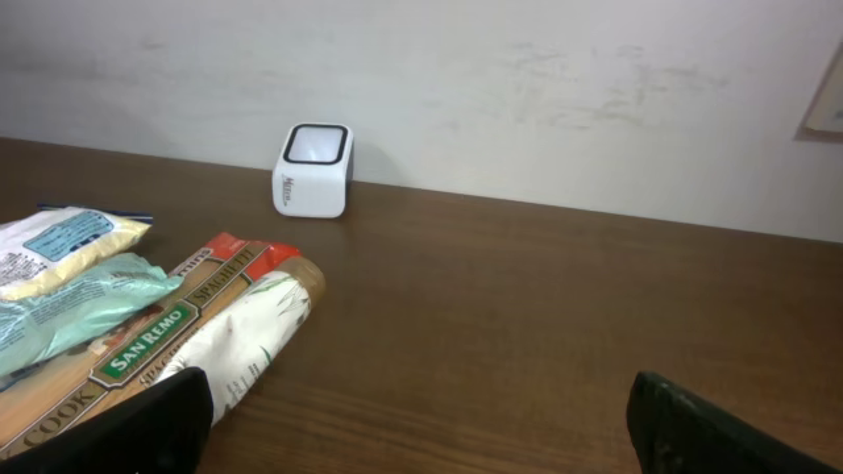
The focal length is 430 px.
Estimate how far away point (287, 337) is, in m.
0.33
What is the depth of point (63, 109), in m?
0.71
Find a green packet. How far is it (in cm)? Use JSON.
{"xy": [50, 321], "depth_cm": 27.5}
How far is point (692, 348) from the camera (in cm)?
36.9
